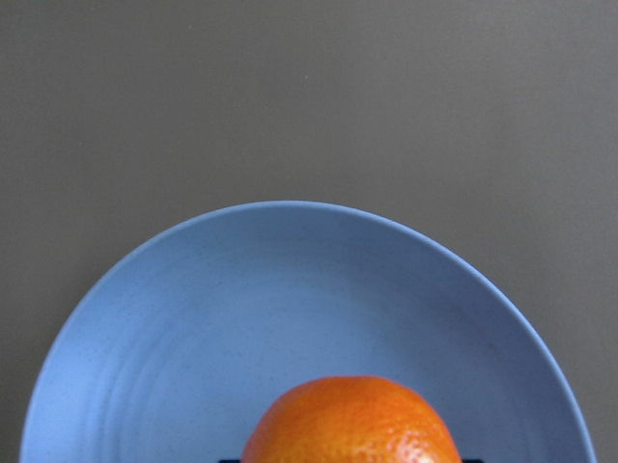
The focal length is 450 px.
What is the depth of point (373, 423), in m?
0.123
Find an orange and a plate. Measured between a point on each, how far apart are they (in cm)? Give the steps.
Orange: pixel (353, 424), depth ≈ 12.3 cm
Plate: pixel (240, 309), depth ≈ 20.4 cm
Offset across the image ≈ 4.7 cm
Depth offset = 20.4 - 12.3 = 8.1 cm
Total distance = sqrt(offset across the image^2 + depth offset^2) = sqrt(4.7^2 + 8.1^2) = 9.4 cm
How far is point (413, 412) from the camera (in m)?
0.131
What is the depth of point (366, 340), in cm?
19.5
